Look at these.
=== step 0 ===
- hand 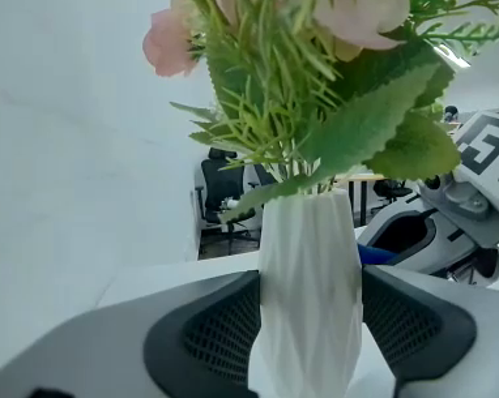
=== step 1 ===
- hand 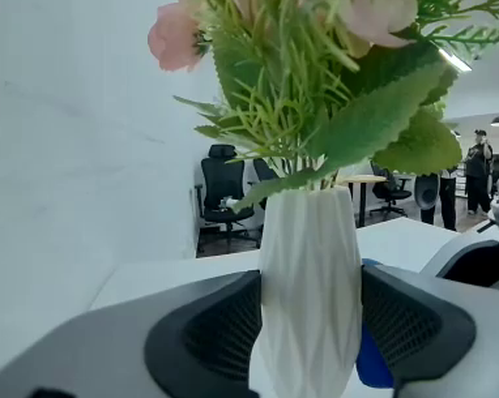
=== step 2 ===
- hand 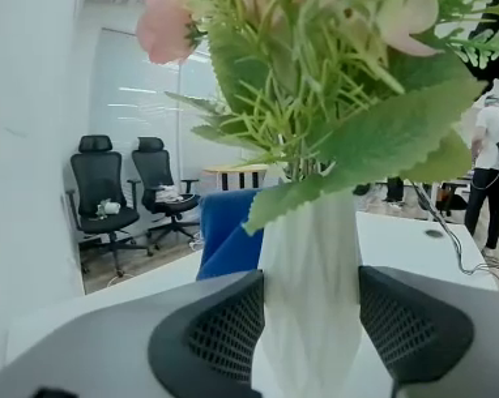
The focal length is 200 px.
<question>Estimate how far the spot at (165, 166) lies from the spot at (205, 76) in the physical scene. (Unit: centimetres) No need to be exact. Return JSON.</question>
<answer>{"answer_cm": 134}</answer>
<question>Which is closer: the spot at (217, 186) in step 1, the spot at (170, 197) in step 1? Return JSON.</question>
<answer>{"answer": "spot at (170, 197) in step 1"}</answer>
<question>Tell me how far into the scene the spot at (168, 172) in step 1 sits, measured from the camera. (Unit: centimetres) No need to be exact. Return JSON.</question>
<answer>{"answer_cm": 112}</answer>
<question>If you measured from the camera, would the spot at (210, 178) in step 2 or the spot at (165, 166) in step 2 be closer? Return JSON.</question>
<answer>{"answer": "spot at (165, 166) in step 2"}</answer>
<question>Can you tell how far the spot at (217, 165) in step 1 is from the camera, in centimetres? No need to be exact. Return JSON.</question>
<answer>{"answer_cm": 231}</answer>
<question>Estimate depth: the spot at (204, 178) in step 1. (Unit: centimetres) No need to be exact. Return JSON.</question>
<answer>{"answer_cm": 228}</answer>
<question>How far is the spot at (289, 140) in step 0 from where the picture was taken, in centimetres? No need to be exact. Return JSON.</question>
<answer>{"answer_cm": 9}</answer>
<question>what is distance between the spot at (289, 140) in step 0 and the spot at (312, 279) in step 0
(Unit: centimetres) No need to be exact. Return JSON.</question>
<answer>{"answer_cm": 7}</answer>
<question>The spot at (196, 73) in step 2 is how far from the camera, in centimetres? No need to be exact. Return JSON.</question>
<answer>{"answer_cm": 239}</answer>
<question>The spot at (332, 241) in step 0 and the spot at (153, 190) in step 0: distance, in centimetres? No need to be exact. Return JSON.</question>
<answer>{"answer_cm": 87}</answer>
